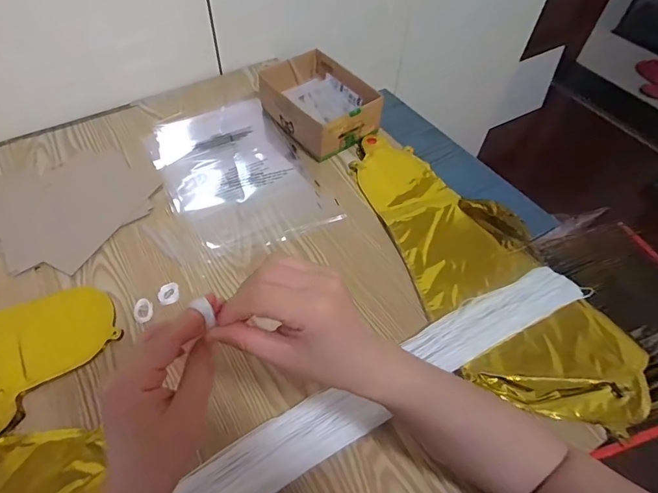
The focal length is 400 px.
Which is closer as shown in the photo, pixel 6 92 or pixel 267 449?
pixel 267 449

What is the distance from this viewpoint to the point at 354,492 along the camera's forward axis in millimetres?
384

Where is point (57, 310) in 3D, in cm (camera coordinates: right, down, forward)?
(-33.6, 7.9, 46.5)

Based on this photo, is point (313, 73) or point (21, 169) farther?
point (313, 73)

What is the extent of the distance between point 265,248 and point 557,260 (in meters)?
0.646

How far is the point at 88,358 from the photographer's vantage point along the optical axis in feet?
1.425

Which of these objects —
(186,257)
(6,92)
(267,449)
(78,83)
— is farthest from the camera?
(78,83)

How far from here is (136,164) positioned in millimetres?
627

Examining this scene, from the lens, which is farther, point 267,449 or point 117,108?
point 117,108

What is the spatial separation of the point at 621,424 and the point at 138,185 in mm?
671

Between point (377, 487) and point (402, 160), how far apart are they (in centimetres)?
45.3

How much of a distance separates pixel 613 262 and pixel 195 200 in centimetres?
82.8

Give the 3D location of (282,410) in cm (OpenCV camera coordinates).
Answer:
(-5.1, 17.4, 42.4)

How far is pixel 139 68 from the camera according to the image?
69.6 centimetres

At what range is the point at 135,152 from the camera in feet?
2.106

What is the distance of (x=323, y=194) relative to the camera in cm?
61.1

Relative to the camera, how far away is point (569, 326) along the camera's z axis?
499mm

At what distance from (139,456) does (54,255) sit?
0.414 metres

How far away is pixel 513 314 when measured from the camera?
0.496 m

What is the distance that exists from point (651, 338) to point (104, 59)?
997 mm

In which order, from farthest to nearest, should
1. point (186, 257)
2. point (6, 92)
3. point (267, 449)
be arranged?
point (6, 92) > point (186, 257) > point (267, 449)

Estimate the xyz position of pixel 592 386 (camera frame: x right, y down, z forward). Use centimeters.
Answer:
(27.9, 15.0, 46.5)

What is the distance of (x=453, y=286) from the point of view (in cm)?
52.3
